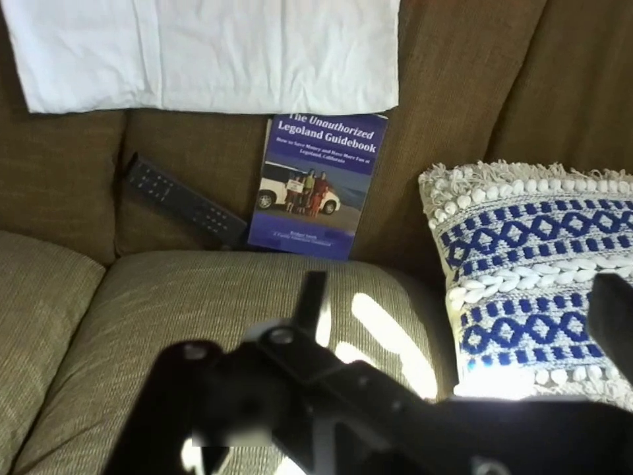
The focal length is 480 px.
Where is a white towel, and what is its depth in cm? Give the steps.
Position in the image: (237, 57)
Opposite edges: (15, 57), (396, 57)
Apparent size = 396 - 15 = 381 px
Actual size ≈ 47.9 cm
Distance = focal length · actual size / apparent size = 480 · 47.9 / 381 = 60.3 cm
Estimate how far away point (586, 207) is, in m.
0.659
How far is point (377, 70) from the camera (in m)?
0.653
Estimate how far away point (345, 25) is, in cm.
62.7
